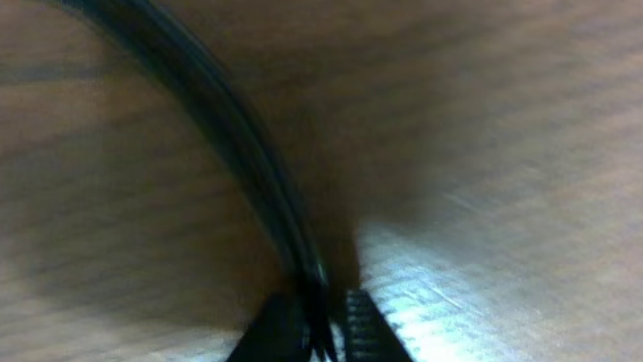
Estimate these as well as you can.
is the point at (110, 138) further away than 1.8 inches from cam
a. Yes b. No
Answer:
a
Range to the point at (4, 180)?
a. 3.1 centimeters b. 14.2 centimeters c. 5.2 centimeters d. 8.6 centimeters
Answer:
d
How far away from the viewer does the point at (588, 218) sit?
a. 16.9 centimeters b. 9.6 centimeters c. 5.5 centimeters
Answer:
b
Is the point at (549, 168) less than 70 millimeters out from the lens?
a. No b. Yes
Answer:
a
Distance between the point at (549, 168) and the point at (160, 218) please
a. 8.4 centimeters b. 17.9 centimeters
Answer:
a
